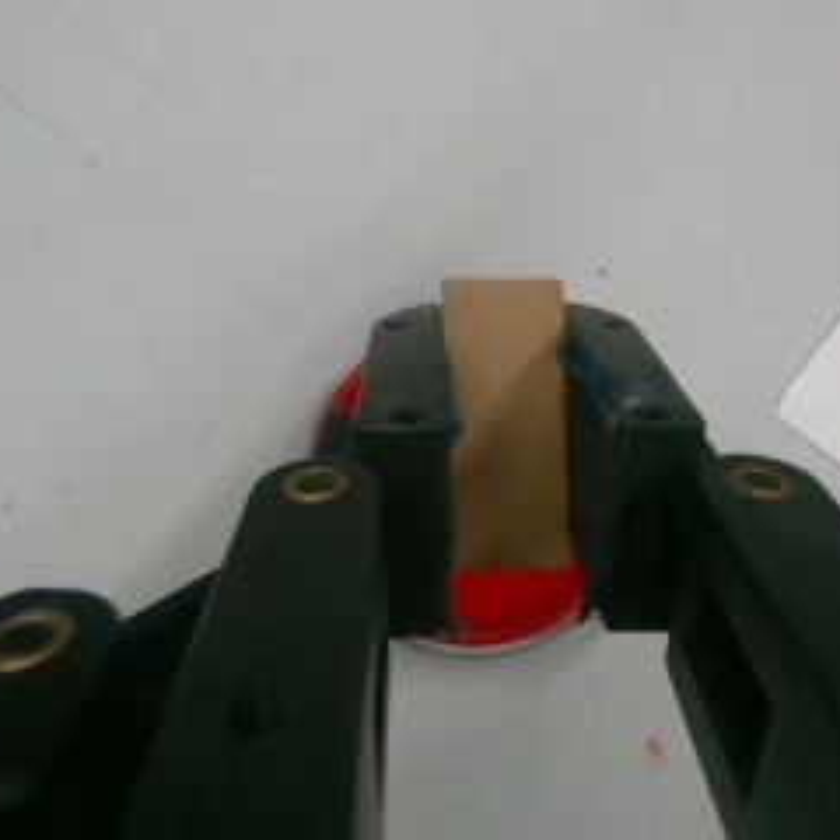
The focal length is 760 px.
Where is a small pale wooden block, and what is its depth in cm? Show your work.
Location: (502, 313)
Edges: (501, 280), (509, 563)
Size in pixels = sqrt((509 - 501)**2 + (563 - 280)**2) = 283 px
Actual size ~ 3.8 cm
Depth = focal length * actual size / size in pixels = 760 * 3.8 / 283 = 10.2 cm
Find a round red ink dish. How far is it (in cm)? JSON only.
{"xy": [516, 603], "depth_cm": 16.6}
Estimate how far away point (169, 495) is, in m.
0.190
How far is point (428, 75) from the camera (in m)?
0.215
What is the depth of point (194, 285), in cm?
20.3
